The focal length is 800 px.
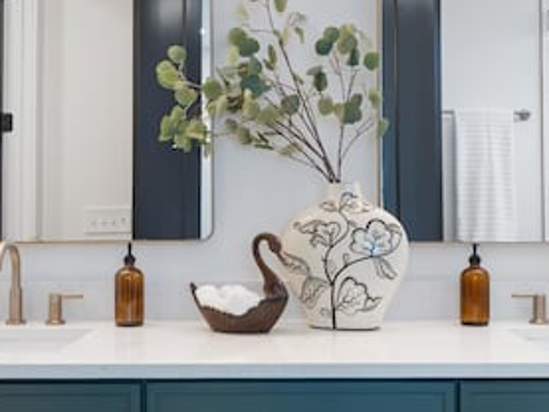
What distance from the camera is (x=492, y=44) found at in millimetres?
1982

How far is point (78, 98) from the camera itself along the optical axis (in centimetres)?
199

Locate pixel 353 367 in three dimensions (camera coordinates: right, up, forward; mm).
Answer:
(142, -289, 1431)

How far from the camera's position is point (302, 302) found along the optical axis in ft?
6.13

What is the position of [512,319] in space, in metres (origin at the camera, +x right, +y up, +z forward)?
(0.60, -0.29, 2.01)

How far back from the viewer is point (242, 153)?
2.04 m

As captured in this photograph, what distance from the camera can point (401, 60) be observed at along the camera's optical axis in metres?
2.01

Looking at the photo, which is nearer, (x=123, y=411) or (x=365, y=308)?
(x=123, y=411)

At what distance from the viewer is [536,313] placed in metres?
1.95

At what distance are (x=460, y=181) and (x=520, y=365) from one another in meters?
0.67

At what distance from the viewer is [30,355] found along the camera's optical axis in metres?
1.67

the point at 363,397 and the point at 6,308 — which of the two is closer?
the point at 363,397

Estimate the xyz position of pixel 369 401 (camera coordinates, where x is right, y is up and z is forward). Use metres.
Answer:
(0.17, -0.35, 1.44)

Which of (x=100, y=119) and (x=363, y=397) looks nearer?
(x=363, y=397)

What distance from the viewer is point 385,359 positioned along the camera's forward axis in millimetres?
1464

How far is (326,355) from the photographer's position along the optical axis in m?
1.51

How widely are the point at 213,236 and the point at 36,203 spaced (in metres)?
0.44

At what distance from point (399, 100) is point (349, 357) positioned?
77 centimetres

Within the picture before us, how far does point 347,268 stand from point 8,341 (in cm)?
81

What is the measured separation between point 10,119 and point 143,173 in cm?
35

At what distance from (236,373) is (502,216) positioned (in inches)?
35.1
